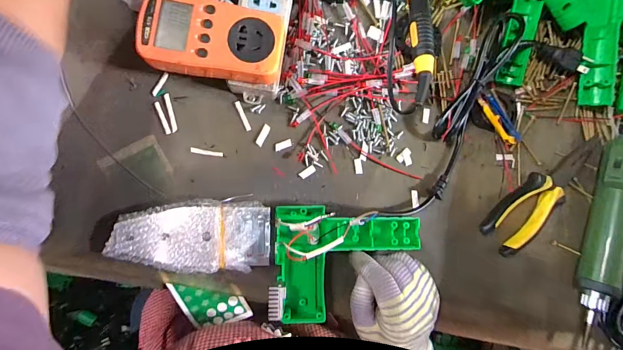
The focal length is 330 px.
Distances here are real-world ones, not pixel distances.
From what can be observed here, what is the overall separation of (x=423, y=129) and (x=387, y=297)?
0.646 ft

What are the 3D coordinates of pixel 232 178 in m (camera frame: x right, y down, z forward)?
(-0.086, 0.004, 0.352)

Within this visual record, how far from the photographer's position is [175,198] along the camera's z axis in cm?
33.9

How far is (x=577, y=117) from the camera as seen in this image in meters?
0.410

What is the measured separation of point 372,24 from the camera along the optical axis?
0.382 metres

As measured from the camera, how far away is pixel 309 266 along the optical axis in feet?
1.158

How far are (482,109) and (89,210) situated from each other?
444 mm

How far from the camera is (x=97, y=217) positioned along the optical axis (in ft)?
1.068

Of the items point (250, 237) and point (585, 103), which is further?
point (585, 103)

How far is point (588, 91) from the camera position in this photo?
39.6 centimetres

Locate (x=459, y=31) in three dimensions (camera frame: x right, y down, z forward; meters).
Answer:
(0.182, -0.177, 0.401)

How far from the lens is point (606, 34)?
390 millimetres

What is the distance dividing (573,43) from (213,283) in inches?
20.28

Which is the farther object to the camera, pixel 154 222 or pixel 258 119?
pixel 258 119

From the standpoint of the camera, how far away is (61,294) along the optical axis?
0.785 meters

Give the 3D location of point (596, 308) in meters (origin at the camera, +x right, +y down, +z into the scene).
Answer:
(0.322, 0.151, 0.369)

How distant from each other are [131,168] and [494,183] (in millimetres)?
411

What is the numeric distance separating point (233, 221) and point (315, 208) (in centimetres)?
8.5

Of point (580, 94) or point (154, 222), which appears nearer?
point (154, 222)

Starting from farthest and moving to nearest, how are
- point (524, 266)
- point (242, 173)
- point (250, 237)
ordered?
point (524, 266) → point (242, 173) → point (250, 237)

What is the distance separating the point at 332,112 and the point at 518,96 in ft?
0.768

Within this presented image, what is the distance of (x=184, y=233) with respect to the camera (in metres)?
0.322

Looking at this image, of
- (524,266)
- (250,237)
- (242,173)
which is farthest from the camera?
(524,266)
